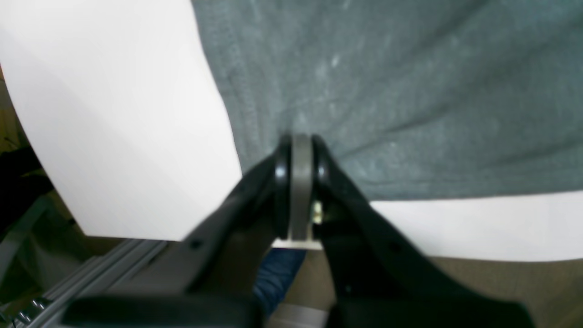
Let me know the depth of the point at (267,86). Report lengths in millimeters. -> Its depth is about 109 mm.
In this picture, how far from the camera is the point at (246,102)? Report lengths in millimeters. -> It's 113 mm away.
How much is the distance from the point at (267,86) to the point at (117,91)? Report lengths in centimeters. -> approx 9.1 cm
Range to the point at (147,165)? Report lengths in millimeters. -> About 155 mm.
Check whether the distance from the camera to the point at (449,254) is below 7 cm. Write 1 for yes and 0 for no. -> 0
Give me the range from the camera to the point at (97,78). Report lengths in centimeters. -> Its depth is about 13.7 cm.
